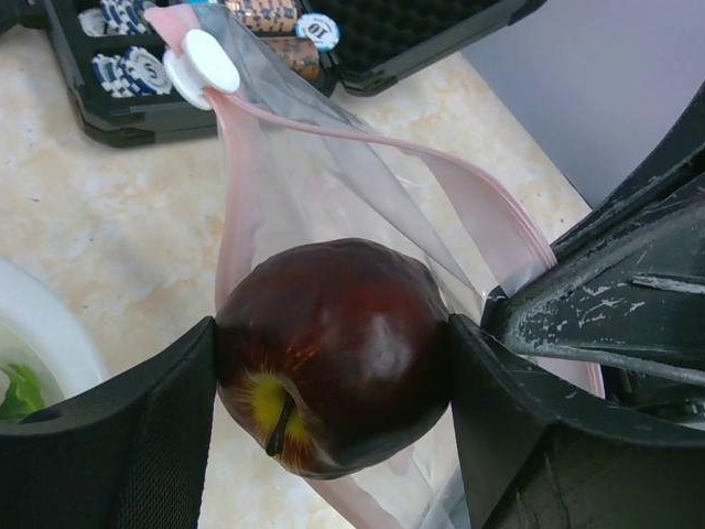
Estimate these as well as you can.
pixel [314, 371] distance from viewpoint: 10.8 cm
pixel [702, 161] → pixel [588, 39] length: 54.6 cm
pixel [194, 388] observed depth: 9.2 cm
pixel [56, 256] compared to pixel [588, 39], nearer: Pixel [56, 256]
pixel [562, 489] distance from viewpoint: 6.3 cm
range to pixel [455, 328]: 12.5 cm
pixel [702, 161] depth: 12.5 cm
